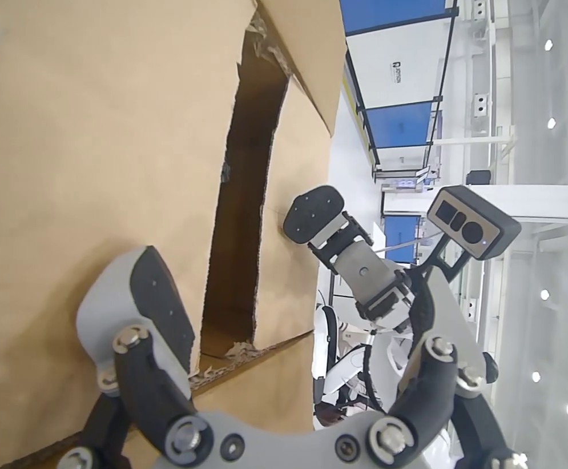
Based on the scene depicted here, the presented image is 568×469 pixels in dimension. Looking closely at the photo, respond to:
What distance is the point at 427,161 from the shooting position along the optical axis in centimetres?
508.9

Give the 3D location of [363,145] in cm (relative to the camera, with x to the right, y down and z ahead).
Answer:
(127.7, -142.3, 446.5)

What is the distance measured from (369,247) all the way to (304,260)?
7.1 centimetres

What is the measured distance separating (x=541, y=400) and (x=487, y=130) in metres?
5.192

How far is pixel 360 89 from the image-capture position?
3.629 meters

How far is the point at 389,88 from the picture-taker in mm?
3526

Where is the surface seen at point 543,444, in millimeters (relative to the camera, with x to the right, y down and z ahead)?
(4581, 3697, 4007)

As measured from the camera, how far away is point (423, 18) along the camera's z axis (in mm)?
2468

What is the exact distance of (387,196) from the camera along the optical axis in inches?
229.79

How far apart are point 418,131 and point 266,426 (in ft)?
16.249

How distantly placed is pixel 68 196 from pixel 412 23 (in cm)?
337.9

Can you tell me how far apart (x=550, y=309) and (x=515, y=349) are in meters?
1.130

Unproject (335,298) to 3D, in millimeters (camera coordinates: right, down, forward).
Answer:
(612, 751, 3150)

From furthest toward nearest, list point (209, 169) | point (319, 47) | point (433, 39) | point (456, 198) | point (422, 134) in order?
point (422, 134) > point (433, 39) > point (319, 47) > point (456, 198) > point (209, 169)

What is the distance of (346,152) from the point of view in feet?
11.909

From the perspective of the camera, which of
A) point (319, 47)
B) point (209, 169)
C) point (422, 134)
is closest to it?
point (209, 169)

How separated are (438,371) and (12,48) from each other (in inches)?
5.59

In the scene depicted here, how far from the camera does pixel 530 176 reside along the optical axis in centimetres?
478.5

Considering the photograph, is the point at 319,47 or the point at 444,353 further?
the point at 319,47

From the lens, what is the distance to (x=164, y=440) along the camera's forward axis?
0.058 metres

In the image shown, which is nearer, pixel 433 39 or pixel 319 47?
pixel 319 47

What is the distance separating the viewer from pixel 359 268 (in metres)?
0.238

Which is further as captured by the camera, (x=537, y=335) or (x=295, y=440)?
(x=537, y=335)
